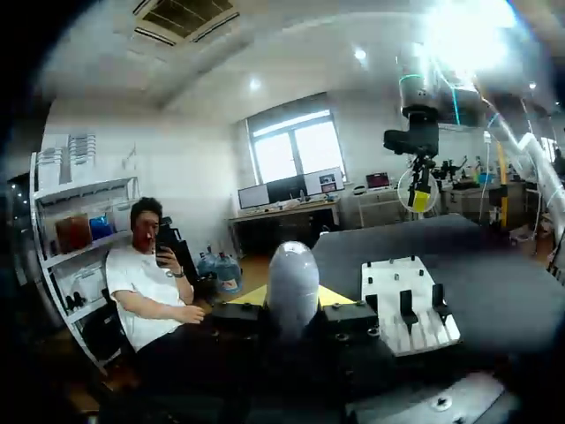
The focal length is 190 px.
the spot at pixel (x=161, y=249) observed depth (centimetres) = 68
the spot at pixel (x=260, y=255) depth from viewpoint (centimetres) = 304
distance from camera to the spot at pixel (x=347, y=178) (centimetres) = 282
the spot at pixel (x=157, y=152) range from camera (centimetres) = 181
estimated 3D distance, the spot at pixel (x=347, y=178) to the spot at pixel (x=157, y=152) (centimetres) = 278
range to the spot at pixel (x=297, y=83) (centimetres) = 227
which farther the spot at pixel (x=367, y=178) or the spot at pixel (x=157, y=147) = spot at pixel (x=367, y=178)
